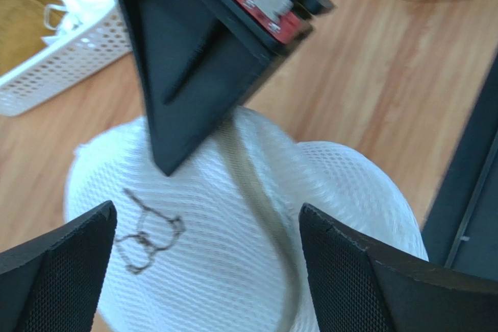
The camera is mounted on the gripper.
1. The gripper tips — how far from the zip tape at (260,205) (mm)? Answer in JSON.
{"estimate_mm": 25}
